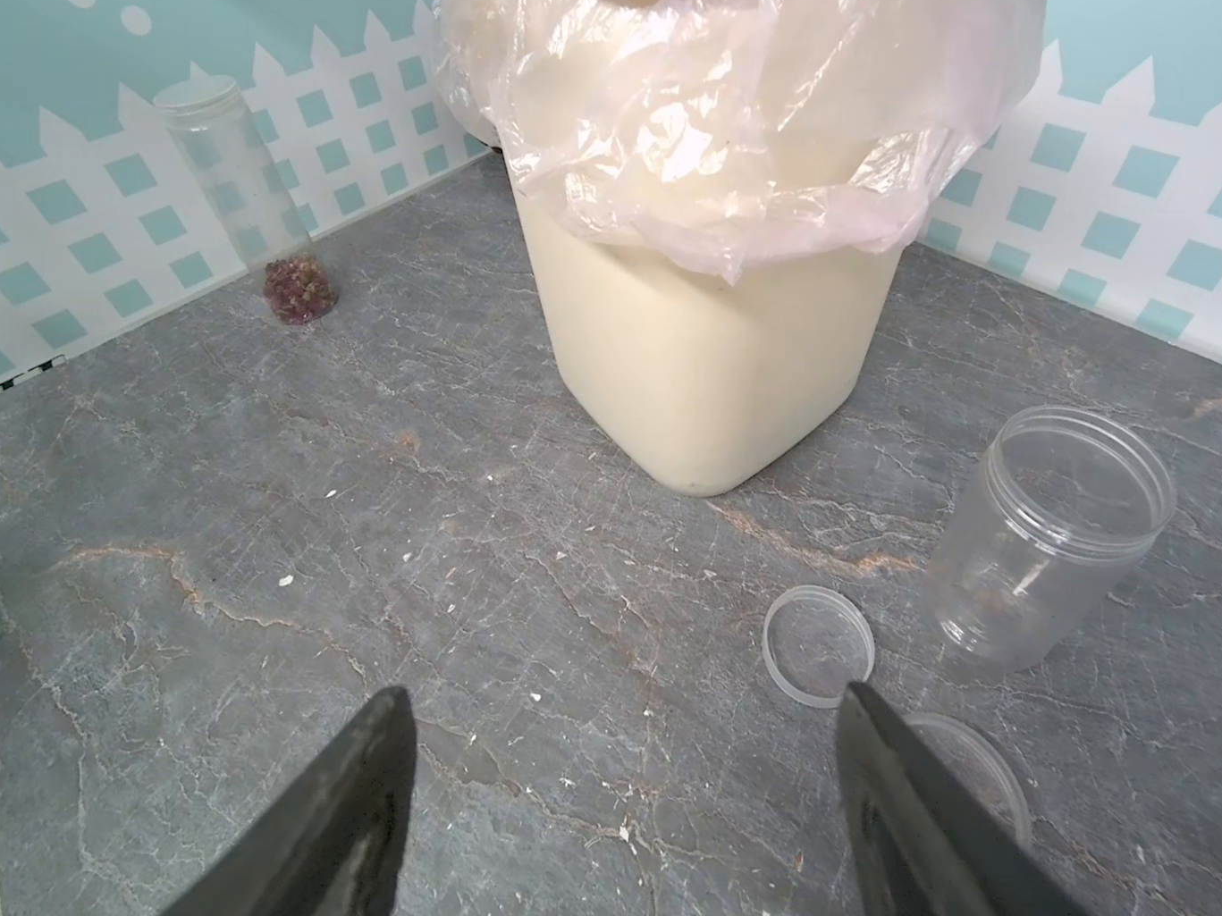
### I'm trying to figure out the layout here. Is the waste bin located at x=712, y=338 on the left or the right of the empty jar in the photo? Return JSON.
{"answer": "left"}

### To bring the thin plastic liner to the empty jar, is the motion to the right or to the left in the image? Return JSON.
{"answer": "right"}

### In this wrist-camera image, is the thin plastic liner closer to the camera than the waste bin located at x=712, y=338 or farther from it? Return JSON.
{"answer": "closer"}

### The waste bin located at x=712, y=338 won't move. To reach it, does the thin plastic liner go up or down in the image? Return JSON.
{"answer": "down"}

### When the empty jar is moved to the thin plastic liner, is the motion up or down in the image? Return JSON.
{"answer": "up"}

